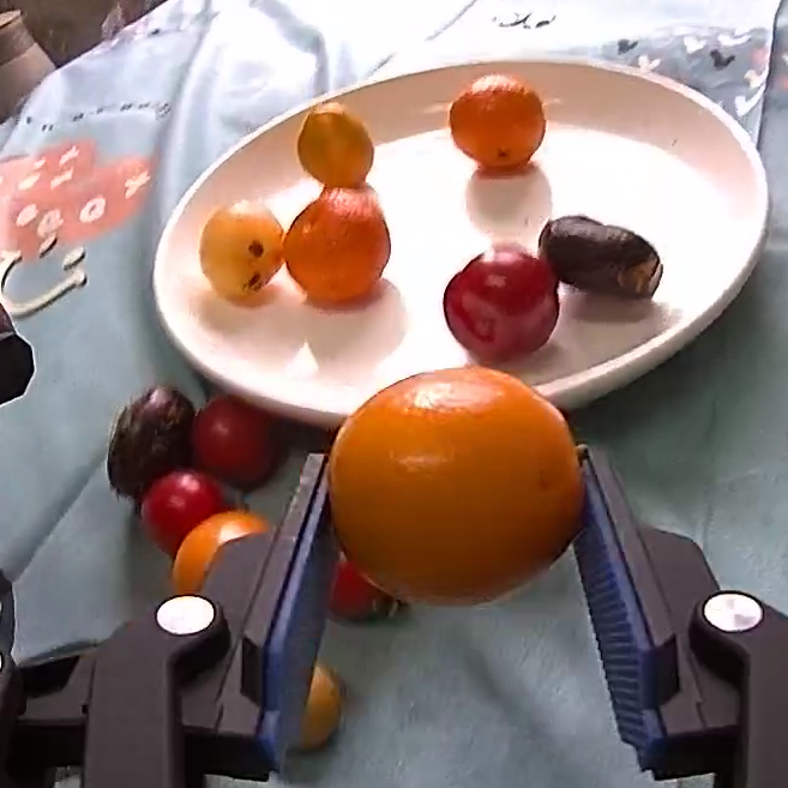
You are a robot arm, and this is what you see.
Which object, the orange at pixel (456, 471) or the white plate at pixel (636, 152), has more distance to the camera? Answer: the white plate
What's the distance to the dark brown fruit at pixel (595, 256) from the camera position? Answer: 0.244 m
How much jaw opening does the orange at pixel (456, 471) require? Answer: 0.037 m
